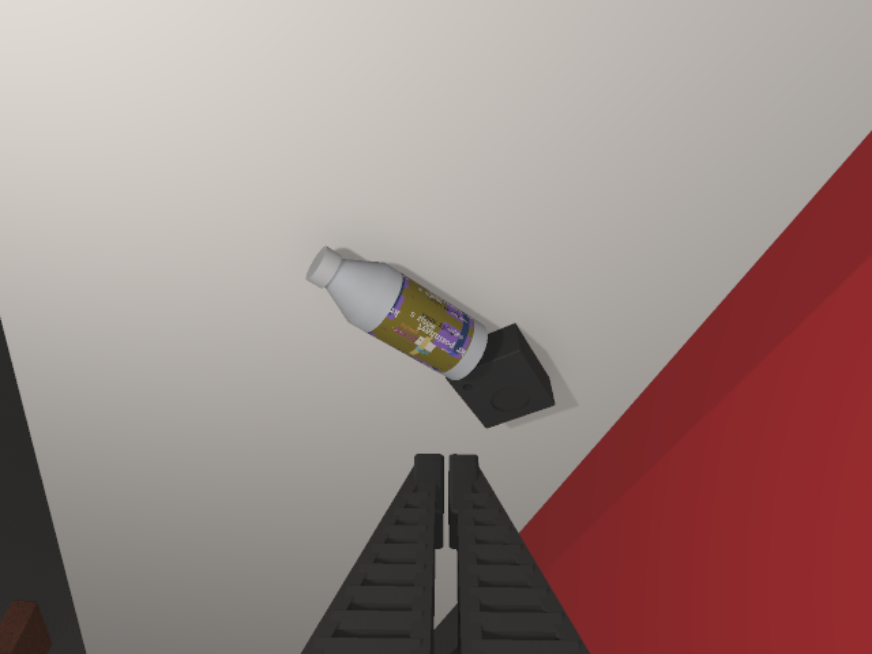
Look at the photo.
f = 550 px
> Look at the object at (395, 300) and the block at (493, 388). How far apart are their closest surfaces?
0.4 cm
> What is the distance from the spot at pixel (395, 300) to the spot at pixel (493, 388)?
14.1 cm
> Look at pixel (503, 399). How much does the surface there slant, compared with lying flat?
1°
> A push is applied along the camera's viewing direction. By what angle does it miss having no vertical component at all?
48°
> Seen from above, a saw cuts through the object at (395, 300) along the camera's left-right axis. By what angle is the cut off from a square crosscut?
51°
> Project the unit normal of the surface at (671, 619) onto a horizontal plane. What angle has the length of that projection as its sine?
90°
